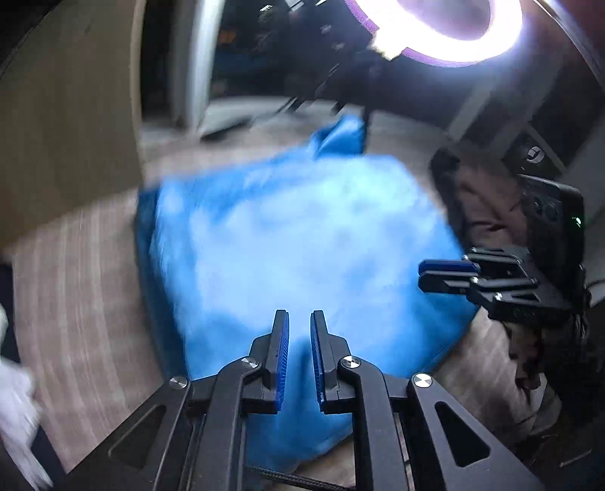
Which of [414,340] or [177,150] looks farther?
[177,150]

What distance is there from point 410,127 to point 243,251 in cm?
67.2

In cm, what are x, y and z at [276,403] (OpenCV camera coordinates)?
(-0.7, 4.8, 6.4)

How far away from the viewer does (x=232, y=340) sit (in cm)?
12.8

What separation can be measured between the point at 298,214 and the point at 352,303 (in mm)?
86

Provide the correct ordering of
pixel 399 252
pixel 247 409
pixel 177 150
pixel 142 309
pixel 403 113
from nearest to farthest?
pixel 247 409, pixel 142 309, pixel 399 252, pixel 177 150, pixel 403 113

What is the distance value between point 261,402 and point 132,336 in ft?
0.50

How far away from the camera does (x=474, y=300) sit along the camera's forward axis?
0.440ft

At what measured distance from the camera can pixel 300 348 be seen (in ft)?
0.45

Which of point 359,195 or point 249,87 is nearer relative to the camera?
point 359,195

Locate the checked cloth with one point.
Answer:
(87, 302)

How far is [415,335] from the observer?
0.16 meters

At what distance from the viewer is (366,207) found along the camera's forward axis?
22.6 cm

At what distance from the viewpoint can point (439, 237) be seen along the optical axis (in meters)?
0.23

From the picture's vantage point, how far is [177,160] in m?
0.26

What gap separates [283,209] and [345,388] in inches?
6.10

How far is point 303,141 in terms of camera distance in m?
0.36

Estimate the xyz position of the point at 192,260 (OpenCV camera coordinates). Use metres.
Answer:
(-0.072, 0.004, 0.145)
